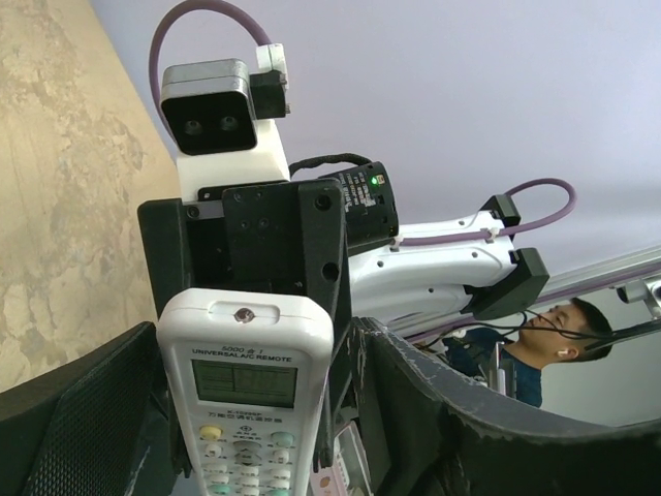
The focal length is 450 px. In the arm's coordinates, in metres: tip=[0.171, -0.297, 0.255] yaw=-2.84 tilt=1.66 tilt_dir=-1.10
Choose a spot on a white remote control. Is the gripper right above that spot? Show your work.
White remote control: pixel (247, 341)
Where the gripper would land: left of the picture
Gap right in the picture: about -0.020 m (measured in the arm's xy plane; from this camera angle, the point appears right of the landing spot)
Gap up in the picture: about -0.026 m
Picture right, in the arm's axes = (cos(yaw), sin(yaw)) = (cos(-2.84), sin(-2.84)) = (-0.955, -0.297)
Picture up, in the arm's axes = (-sin(yaw), cos(yaw)) = (0.297, -0.955)
Move = gap right * picture right + gap up * picture up = -0.020 * (-0.955, -0.297) + (-0.026) * (0.297, -0.955) = (0.011, 0.031) m
Target = tip + move = (0.171, -0.297) + (0.011, 0.031) = (0.182, -0.266) m
Distance to move = sqrt(0.011^2 + 0.031^2) = 0.033 m
Lined up (within 0.02 m)? 0.033 >= 0.02, so no
